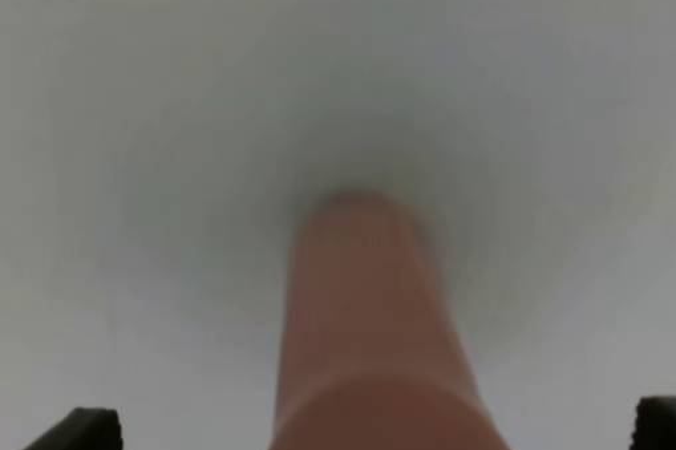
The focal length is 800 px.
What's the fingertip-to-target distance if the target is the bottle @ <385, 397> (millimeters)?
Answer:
around 35 millimeters
